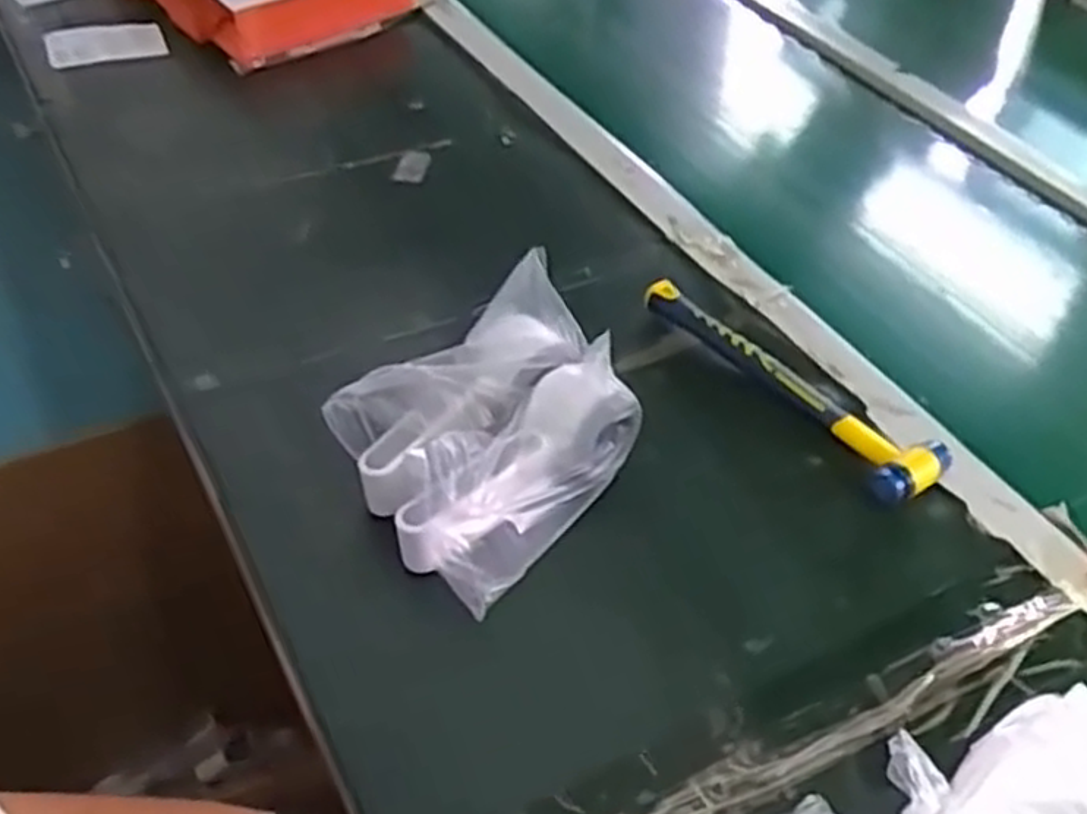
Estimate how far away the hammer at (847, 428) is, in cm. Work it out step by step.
Opposite edges: (646, 305), (940, 481)
Real size across the line of sight ≈ 23.2 cm
Apparent size = √((940 - 646)² + (481 - 305)²) = 343 px
Focal length ≈ 1020 px
Distance from the camera = focal length · real size / apparent size = 1020 · 23.2 / 343 = 69.0 cm
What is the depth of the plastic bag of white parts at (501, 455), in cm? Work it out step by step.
Opposite edges: (370, 513), (611, 339)
Real size across the line of sight ≈ 17.8 cm
Apparent size = √((611 - 370)² + (513 - 339)²) = 297 px
Distance from the camera = focal length · real size / apparent size = 1020 · 17.8 / 297 = 61.1 cm
